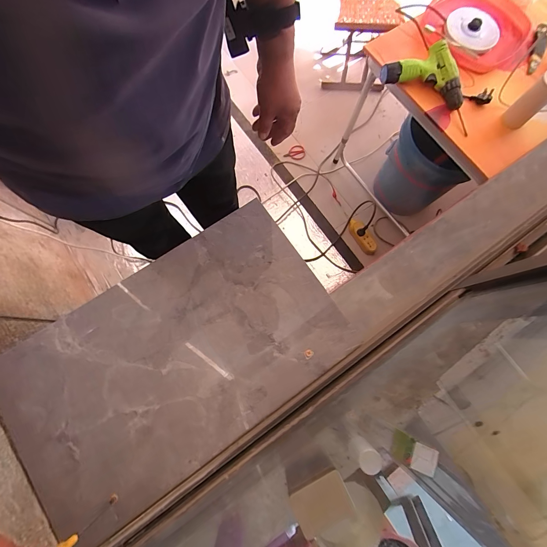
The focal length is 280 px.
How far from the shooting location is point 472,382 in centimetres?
106.5

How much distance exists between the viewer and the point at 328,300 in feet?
1.829

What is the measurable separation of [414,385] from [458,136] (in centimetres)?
69.3

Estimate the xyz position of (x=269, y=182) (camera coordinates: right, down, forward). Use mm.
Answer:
(-17, -421, 1314)

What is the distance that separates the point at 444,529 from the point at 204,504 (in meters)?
1.311

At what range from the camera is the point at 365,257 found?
4.007ft

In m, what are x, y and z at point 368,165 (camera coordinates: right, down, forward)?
(0.495, -0.564, 1.473)

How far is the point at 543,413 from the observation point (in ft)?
3.066

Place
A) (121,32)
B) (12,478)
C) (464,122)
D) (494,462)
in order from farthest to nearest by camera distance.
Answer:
(494,462)
(464,122)
(12,478)
(121,32)

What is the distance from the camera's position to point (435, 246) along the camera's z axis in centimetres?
62.0

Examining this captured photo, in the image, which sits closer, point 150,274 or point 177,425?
point 177,425

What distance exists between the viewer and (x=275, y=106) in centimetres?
46.2

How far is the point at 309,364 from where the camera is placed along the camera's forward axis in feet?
1.726

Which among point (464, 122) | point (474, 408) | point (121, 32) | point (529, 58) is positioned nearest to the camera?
point (121, 32)

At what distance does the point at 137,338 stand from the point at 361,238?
3.198 feet

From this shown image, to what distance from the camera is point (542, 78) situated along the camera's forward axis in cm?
75.8

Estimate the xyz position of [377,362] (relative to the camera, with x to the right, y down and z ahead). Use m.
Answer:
(0.164, 0.139, 0.443)

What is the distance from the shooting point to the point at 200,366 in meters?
0.521

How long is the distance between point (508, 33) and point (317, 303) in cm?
104.8

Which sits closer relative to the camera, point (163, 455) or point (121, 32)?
point (121, 32)

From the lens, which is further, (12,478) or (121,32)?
(12,478)

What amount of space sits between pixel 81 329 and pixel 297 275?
0.418m

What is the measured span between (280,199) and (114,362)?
38.74 inches
